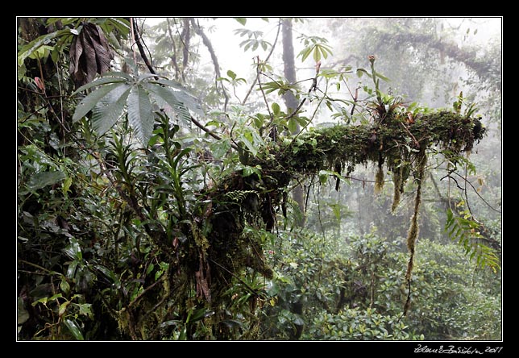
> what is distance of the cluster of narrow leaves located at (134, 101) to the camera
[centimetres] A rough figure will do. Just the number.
155
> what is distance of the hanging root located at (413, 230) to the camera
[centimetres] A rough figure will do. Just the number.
247
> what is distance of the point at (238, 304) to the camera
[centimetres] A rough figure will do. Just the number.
229
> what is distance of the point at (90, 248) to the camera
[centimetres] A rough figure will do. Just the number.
230
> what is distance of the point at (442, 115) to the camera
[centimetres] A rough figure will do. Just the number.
220
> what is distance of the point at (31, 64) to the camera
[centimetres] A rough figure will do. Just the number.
245
